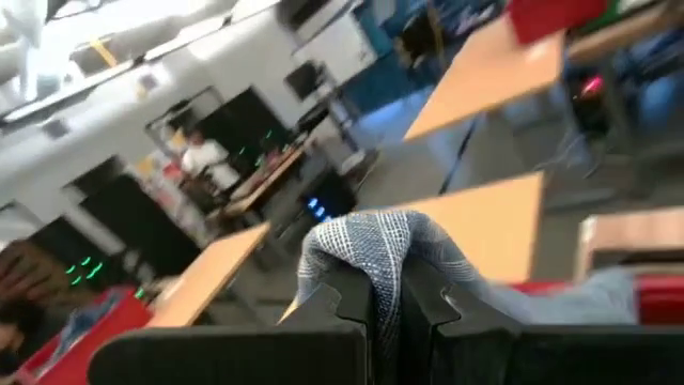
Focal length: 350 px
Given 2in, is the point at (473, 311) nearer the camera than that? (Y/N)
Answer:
N
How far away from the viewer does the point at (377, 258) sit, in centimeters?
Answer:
around 8.2cm
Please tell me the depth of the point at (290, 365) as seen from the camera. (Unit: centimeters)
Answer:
around 3.6cm
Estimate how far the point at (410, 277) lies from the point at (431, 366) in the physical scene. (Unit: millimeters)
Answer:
around 21mm
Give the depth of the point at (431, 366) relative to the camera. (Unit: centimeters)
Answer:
around 6.1cm
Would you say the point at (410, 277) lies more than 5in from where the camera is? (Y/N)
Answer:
N
